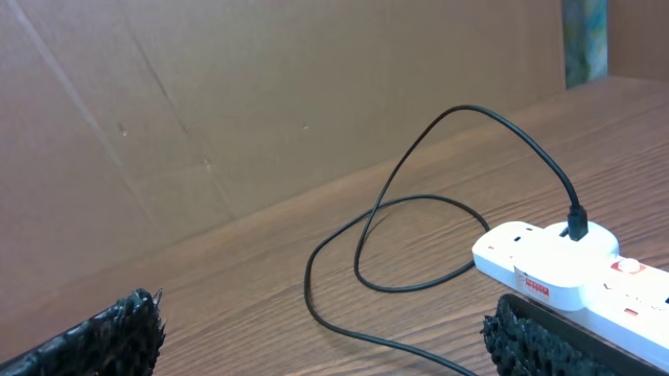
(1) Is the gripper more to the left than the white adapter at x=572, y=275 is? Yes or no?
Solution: yes
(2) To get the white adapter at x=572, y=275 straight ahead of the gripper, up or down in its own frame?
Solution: down
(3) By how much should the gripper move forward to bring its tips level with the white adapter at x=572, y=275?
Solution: 0.11 m
